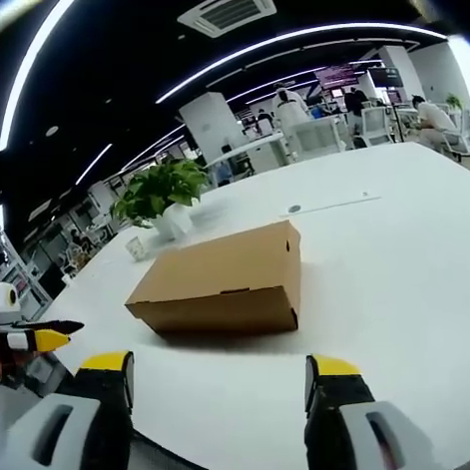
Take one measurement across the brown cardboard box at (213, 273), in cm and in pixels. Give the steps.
Physical size ≈ 16.2 cm
Endpoints: (213, 240), (213, 332)
Size in pixels = 332 - 240 = 92 px
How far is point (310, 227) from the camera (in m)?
0.452
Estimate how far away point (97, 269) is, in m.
1.104
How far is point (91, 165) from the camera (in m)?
4.641
